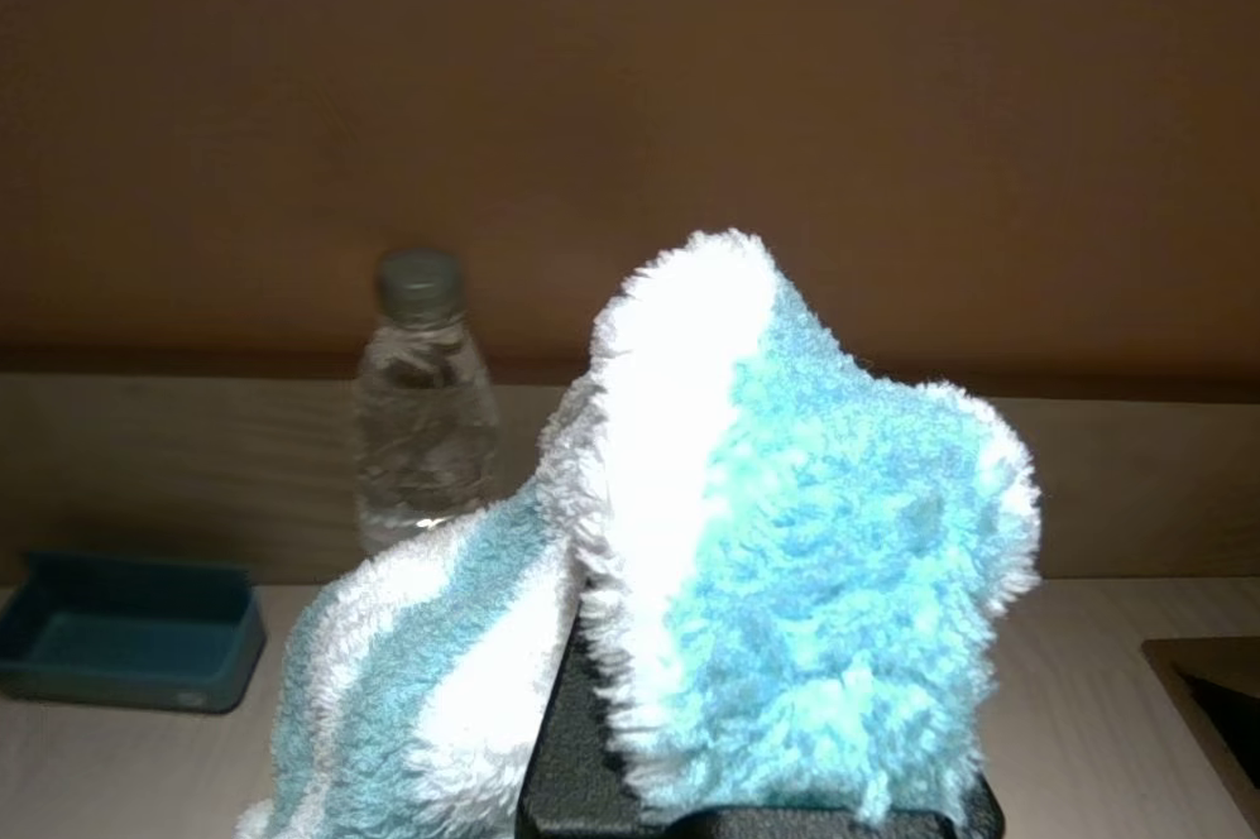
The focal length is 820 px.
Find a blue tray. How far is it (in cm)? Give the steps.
Pixel: (133, 633)
Endpoints: (115, 706), (127, 560)
Size in the image = √((127 - 115)² + (706 - 560)²) = 146 px
Actual size ≈ 7.1 cm
Distance from the camera = focal length × actual size / size in the image = 820 × 7.1 / 146 = 39.9 cm
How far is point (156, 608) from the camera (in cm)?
42.5
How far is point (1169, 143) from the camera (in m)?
0.347
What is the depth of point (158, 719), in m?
0.403
